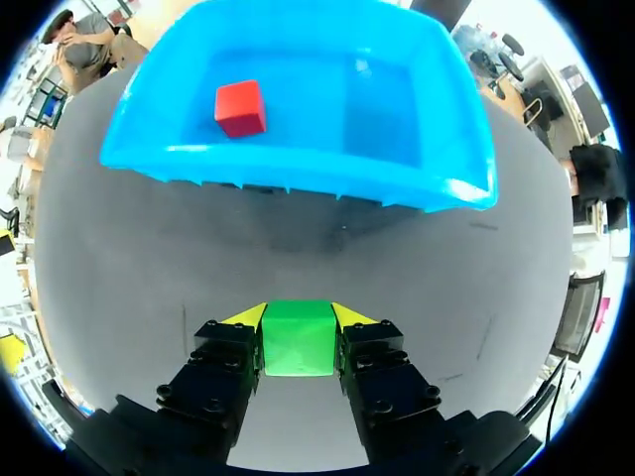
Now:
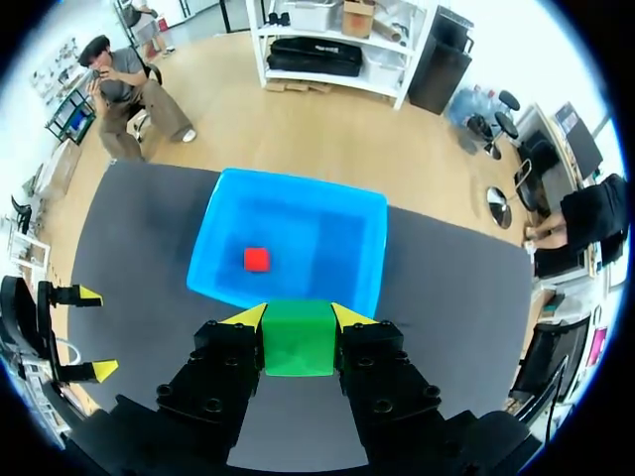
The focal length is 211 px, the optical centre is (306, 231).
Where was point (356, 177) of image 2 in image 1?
hidden
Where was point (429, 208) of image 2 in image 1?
hidden
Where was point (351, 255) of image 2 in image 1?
[402, 107]
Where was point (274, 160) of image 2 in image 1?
hidden
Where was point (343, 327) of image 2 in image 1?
on the gripper
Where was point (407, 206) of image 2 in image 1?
hidden
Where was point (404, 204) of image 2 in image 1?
hidden
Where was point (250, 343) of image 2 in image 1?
on the gripper
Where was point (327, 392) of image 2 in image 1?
hidden
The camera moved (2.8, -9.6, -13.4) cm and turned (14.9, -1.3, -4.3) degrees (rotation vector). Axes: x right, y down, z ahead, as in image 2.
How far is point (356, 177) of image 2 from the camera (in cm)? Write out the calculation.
In image 1: hidden, so can't triangulate
Depth ~ 116.9 cm
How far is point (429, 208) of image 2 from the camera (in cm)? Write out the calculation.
In image 1: hidden, so can't triangulate
Depth ~ 111.8 cm
